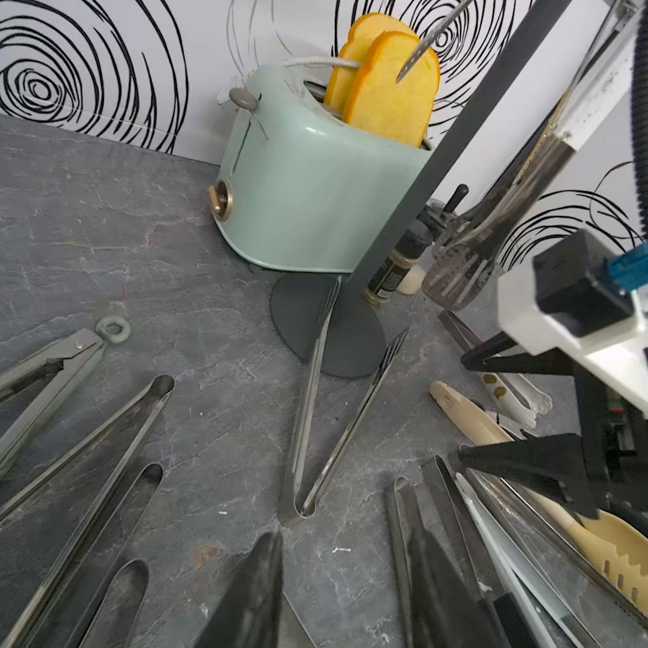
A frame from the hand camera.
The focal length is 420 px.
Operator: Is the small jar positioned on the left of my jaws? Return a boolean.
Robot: false
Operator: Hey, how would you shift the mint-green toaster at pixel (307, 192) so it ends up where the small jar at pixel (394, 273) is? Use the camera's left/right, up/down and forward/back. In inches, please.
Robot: 3.7 in to the right / 2.5 in down / 3.9 in forward
